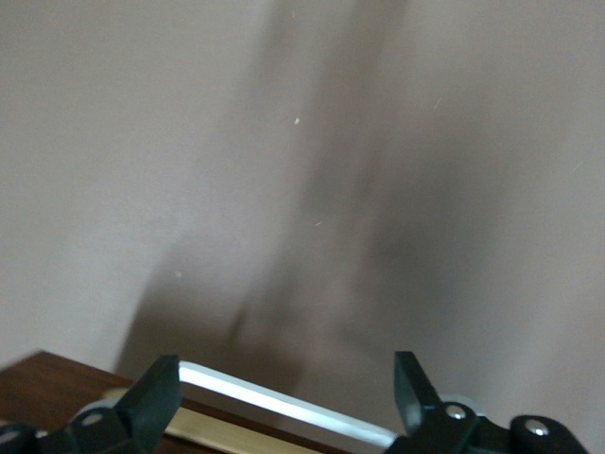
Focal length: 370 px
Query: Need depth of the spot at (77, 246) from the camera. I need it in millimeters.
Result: 342 mm or so.
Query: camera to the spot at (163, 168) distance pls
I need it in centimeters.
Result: The depth is 35.0 cm.
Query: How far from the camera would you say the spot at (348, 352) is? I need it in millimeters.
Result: About 371 mm from the camera.
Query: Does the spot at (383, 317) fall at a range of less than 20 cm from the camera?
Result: nope
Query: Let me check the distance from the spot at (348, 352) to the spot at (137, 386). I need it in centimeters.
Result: Best guess: 27.3 cm.
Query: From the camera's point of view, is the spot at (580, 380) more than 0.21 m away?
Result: yep
